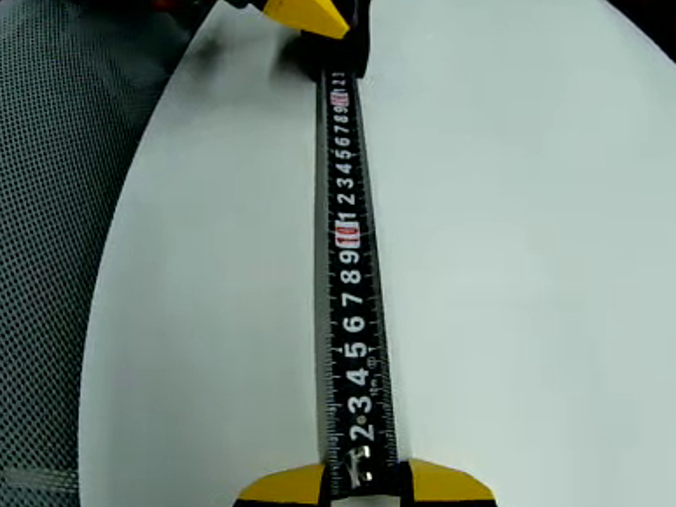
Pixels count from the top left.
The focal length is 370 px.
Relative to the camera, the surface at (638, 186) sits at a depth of 6.9 in.
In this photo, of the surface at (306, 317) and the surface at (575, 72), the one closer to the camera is the surface at (306, 317).
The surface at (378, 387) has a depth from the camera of 4.6 in.
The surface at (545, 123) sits 7.9 in from the camera.
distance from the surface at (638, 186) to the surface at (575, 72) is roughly 4.8 in
